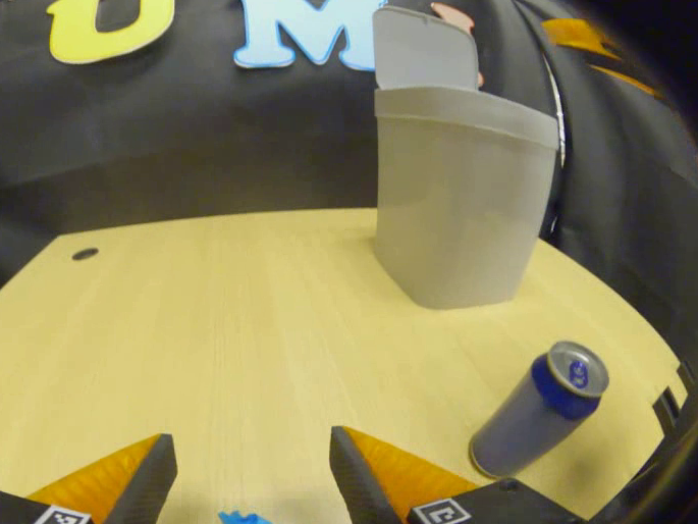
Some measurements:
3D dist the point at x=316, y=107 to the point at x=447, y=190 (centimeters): 48.1
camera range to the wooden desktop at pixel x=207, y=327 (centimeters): 34.2
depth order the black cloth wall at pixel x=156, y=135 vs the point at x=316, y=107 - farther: point at x=316, y=107
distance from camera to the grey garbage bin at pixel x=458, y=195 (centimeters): 37.6
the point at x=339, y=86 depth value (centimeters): 68.8
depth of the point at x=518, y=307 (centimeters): 46.5
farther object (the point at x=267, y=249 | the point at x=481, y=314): point at x=267, y=249
